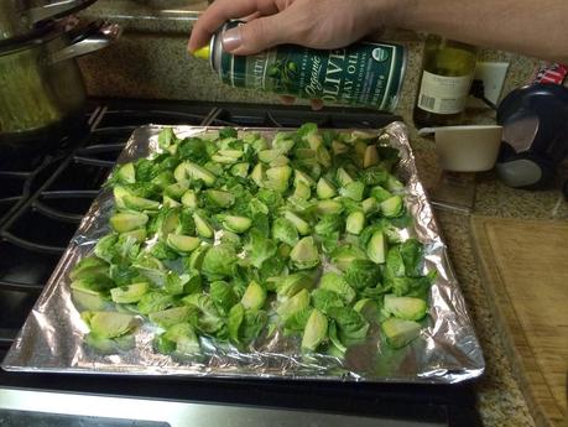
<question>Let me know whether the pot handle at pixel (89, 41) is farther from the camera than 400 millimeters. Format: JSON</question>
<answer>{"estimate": true}</answer>
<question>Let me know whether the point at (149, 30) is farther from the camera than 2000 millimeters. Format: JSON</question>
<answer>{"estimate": false}</answer>
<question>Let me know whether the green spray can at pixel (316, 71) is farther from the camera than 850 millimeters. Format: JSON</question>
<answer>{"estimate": false}</answer>
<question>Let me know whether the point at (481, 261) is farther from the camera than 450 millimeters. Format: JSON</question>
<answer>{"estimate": true}</answer>
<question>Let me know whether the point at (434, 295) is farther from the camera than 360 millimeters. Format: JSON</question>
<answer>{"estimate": true}</answer>
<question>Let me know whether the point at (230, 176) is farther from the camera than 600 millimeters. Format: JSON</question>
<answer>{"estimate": true}</answer>
